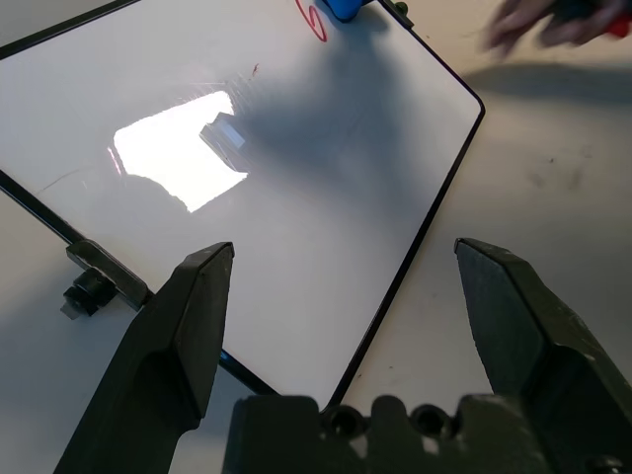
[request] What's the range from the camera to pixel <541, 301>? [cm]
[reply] Around 8.4 centimetres.
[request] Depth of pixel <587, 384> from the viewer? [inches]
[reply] It's about 2.8 inches away.
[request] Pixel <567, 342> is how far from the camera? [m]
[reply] I'd say 0.074 metres.
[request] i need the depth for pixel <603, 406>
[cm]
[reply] About 6.6 centimetres from the camera.
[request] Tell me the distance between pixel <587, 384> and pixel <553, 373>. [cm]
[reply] That's roughly 0.7 centimetres.
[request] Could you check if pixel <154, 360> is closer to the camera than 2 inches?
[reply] no
